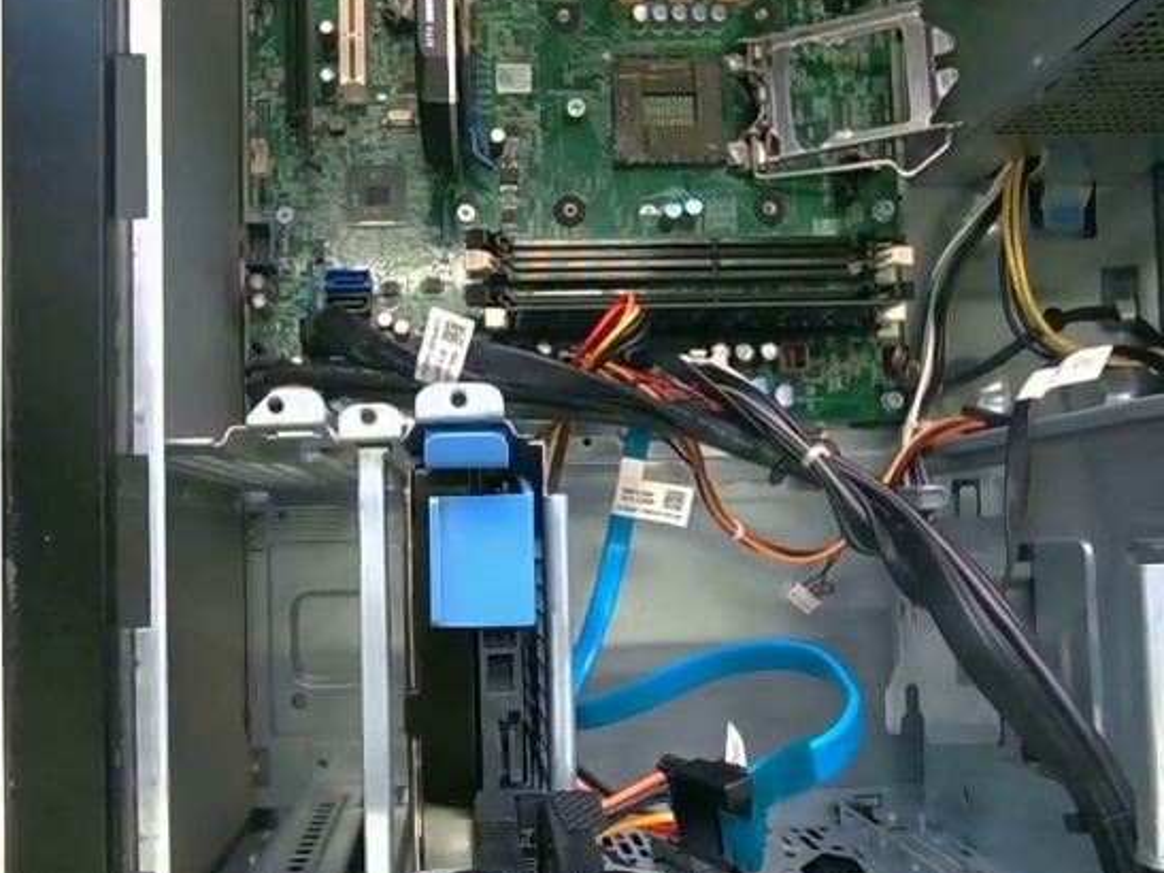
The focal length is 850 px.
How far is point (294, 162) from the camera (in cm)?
31.2
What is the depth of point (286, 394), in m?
0.167
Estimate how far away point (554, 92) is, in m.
0.315
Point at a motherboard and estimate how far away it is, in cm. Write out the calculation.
Pixel: (505, 156)
Edge pixels: (247, 204), (899, 204)
Size in the image = 899 - 247 = 652 px
Real size ≈ 24.3 cm
Depth = focal length * real size / size in the image = 850 * 24.3 / 652 = 31.7 cm
